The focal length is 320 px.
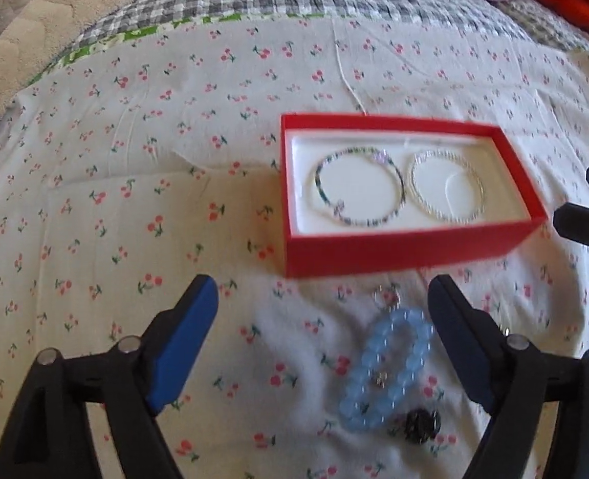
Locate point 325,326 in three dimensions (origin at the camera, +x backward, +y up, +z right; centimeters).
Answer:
(-18.7, -5.3, 1.8)

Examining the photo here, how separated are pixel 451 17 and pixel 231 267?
44.8 cm

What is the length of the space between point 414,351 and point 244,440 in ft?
0.377

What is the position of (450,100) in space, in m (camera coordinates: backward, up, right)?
(-0.269, 0.138, 0.158)

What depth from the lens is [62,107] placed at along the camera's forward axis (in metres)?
0.265

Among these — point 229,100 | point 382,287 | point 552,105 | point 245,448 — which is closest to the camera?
point 245,448

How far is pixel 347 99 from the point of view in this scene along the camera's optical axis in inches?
10.61

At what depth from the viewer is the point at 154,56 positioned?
267 millimetres

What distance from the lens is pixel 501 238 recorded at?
177 millimetres

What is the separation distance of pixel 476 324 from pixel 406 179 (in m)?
0.138

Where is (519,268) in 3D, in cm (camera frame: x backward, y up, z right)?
(-20.4, -2.9, 17.7)

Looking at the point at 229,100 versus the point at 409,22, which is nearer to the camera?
the point at 229,100

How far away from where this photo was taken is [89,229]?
0.672 ft

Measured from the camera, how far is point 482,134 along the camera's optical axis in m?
0.209

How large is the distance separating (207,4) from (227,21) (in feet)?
0.206

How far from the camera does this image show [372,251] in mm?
172

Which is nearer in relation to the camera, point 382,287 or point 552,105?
point 382,287

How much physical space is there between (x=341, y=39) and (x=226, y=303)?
0.951 feet

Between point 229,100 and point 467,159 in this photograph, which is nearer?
point 467,159

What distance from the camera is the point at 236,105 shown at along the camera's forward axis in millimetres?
249

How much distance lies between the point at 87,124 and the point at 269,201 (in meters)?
0.211

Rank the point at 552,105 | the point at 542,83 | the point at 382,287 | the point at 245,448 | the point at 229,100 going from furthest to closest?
the point at 542,83 → the point at 552,105 → the point at 229,100 → the point at 382,287 → the point at 245,448

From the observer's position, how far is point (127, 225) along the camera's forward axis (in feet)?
0.675
